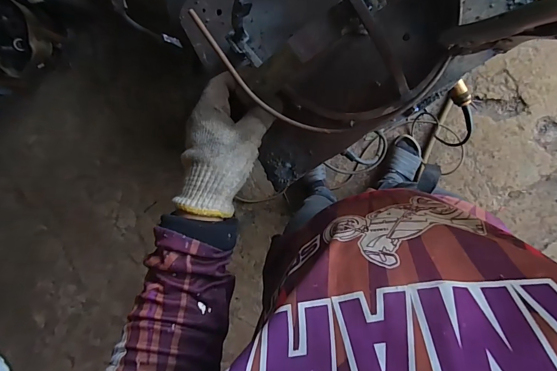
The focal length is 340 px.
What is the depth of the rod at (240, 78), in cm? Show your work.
Edge pixels: (187, 10), (347, 129)
Real size ≈ 18.8 cm
Size in pixels = sqrt((347 - 187)^2 + (129 - 10)^2) = 199 px
Depth = focal length * real size / size in pixels = 340 * 18.8 / 199 = 32.1 cm
